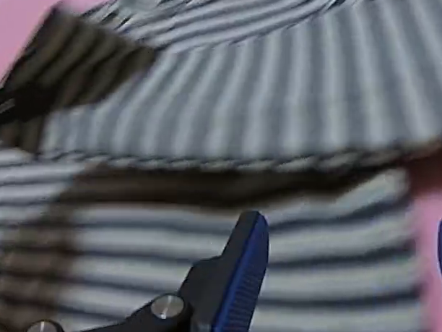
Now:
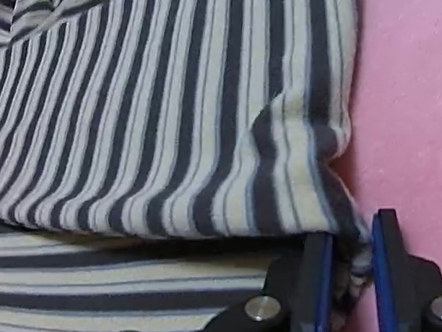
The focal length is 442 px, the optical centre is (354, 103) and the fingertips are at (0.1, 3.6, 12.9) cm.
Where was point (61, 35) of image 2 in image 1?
[216, 1]
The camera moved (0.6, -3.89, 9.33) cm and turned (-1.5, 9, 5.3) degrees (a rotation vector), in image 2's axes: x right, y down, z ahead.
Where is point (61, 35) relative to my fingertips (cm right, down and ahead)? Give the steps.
Same point in image 1: (216, 1)
Lens distortion: too large to triangulate
Estimated depth ≈ 22.4 cm
Right of the camera ≈ -17.8 cm
Down from the camera ≈ -4.2 cm
Offset = (right, down, depth) − fingertips = (-17.8, -4.2, 22.4) − (0.1, 3.6, 12.9) = (-17.9, -7.8, 9.5) cm
Between the fingers? no
